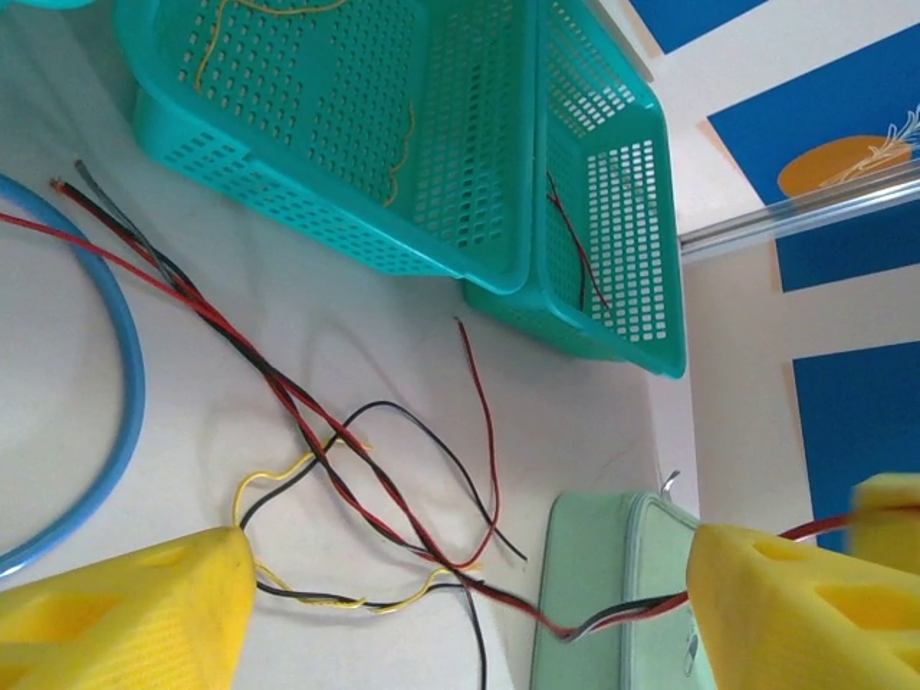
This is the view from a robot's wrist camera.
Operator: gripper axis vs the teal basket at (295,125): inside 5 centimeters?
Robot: no
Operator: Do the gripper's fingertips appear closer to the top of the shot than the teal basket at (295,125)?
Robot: no
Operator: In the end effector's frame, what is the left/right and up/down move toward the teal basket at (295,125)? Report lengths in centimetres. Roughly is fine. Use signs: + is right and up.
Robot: [-12, 4]
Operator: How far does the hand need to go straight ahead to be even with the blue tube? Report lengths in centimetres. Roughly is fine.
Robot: 19
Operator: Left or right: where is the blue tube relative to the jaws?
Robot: left
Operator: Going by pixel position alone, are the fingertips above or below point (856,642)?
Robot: above
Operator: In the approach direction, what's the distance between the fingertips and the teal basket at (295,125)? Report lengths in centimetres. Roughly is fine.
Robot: 35
